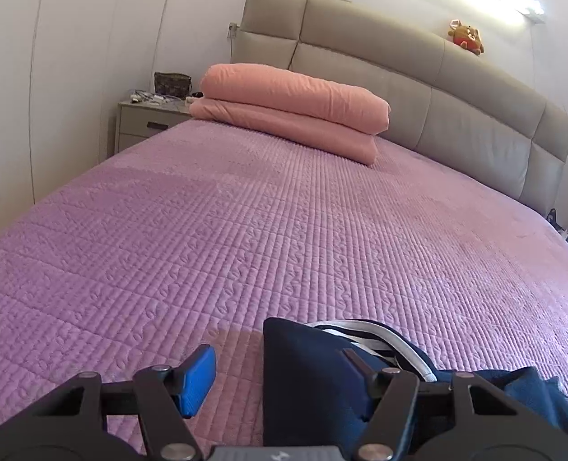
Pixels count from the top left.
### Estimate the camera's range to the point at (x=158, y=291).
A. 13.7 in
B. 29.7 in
A.

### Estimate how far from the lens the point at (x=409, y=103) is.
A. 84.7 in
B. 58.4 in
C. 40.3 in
B.

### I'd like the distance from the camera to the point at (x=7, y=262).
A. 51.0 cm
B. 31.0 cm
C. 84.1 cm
B.

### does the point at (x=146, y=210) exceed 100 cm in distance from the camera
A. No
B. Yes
A.

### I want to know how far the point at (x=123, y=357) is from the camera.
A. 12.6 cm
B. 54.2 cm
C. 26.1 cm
C.

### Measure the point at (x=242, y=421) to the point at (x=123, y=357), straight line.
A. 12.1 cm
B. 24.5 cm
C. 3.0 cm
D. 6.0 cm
A.

